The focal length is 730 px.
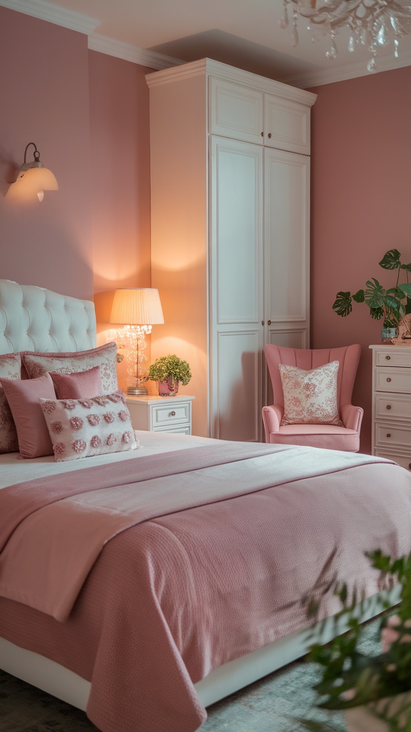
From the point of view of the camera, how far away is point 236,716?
2.18 metres

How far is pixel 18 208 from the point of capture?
13.1 ft

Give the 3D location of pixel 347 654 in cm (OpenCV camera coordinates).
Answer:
(13, 27, 69)

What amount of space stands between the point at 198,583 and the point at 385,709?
1.42 meters

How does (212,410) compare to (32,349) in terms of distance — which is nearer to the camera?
(32,349)

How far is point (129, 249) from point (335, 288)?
1.57 metres

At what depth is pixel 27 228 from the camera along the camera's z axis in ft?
13.3

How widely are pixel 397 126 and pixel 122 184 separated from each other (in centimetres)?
191

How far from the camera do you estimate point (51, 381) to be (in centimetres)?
336

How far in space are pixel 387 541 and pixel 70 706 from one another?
1231 millimetres

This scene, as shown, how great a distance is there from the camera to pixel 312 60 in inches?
197

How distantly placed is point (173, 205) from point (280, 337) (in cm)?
121

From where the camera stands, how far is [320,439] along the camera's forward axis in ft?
14.7

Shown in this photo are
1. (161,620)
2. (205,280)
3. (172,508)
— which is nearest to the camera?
(161,620)

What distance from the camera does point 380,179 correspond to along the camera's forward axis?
507 centimetres

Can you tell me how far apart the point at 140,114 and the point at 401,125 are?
1757 millimetres

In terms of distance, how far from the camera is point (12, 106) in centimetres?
395

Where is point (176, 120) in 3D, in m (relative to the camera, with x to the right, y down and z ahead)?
(-0.19, -1.61, 4.78)

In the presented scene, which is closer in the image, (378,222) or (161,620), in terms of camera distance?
(161,620)

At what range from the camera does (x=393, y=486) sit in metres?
2.86

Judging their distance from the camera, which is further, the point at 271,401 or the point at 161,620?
the point at 271,401

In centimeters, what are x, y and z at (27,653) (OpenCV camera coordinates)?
(-55, 89, 227)

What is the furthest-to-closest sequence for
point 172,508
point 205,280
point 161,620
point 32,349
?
1. point 205,280
2. point 32,349
3. point 172,508
4. point 161,620
